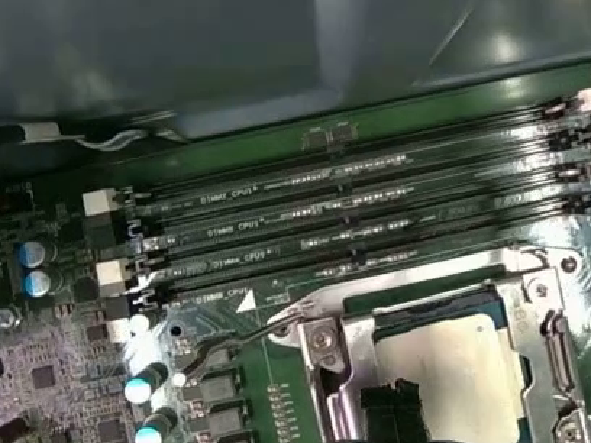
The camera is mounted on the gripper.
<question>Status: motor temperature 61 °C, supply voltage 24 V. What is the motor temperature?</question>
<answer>The motor temperature is 61 °C.</answer>
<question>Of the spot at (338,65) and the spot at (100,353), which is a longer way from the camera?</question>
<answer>The spot at (100,353)</answer>
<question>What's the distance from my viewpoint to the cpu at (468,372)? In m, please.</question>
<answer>Approximately 0.17 metres</answer>
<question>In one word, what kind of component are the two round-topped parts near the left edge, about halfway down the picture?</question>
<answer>Capacitors</answer>
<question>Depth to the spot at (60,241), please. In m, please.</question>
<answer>Approximately 0.19 metres</answer>
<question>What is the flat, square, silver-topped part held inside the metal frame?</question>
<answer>a CPU</answer>
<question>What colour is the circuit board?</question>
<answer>mostly green</answer>
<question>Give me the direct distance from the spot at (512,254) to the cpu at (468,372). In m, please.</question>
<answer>Approximately 0.04 metres</answer>
